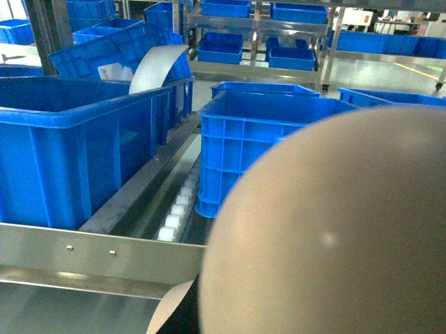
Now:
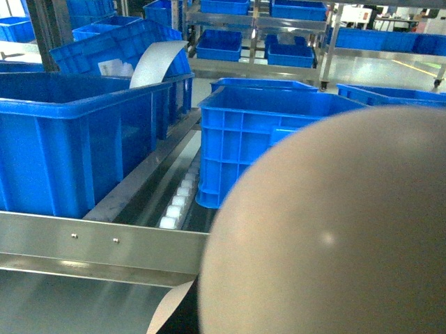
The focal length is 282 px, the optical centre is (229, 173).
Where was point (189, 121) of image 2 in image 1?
[190, 125]
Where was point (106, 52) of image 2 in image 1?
[106, 56]
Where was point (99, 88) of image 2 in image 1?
[97, 92]
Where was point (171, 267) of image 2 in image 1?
[169, 280]
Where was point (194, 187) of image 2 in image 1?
[193, 195]
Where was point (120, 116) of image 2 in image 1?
[119, 123]
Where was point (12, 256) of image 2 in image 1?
[6, 267]
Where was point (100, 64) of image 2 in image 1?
[99, 68]
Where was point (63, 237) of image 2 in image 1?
[59, 249]
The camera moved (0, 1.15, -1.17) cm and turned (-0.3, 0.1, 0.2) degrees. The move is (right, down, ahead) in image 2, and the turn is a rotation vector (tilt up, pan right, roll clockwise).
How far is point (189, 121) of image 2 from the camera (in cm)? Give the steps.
In image 1: (190, 125)
Lens distortion: small
Corrected for the turn = (190, 125) rotated by (0.3, -0.1, -0.2) degrees = (189, 124)
Disparity in y = 124 - 121 = 3 px, too small to triangulate
Estimated depth: about 94.3 cm
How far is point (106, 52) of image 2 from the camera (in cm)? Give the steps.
In image 1: (106, 56)
Lens distortion: small
Corrected for the turn = (106, 56) rotated by (0.3, -0.1, -0.2) degrees = (105, 55)
Disparity in y = 55 - 52 = 3 px, too small to triangulate
Estimated depth: about 82.6 cm
